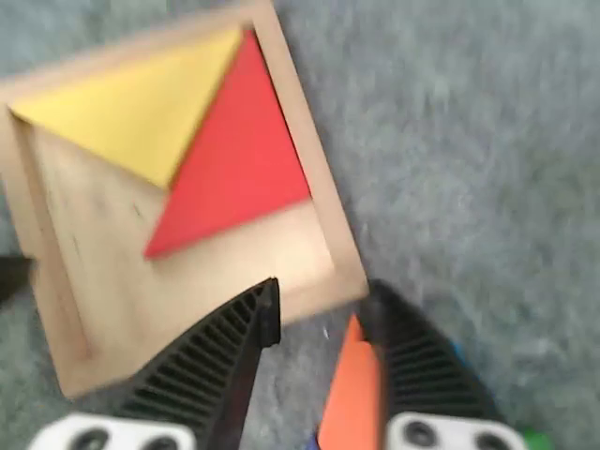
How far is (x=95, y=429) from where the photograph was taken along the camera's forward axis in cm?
7.1

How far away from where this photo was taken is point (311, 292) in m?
0.17

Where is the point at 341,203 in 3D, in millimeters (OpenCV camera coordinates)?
(13, -9, 169)

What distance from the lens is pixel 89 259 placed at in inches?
6.60

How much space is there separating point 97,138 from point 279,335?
4.33 inches

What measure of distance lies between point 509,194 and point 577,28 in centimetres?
7.7

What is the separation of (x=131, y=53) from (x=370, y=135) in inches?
4.00

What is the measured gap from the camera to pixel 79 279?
0.17m

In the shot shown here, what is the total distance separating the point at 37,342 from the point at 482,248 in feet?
0.59

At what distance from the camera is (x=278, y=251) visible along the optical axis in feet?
0.55

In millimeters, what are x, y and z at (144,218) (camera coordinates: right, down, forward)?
(-65, -3, 168)

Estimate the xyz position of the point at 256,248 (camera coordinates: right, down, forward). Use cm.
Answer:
(-2.1, 0.9, 16.8)

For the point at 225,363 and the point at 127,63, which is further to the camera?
the point at 127,63

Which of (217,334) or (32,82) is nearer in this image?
(217,334)

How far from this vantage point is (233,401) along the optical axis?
0.296ft

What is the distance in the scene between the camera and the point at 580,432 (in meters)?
0.16

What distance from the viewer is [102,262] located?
16.7 centimetres

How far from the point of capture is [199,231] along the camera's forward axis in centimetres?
16.2

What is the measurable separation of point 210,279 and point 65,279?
5.7 cm

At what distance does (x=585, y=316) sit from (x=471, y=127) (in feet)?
0.29

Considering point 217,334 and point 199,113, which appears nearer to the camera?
point 217,334
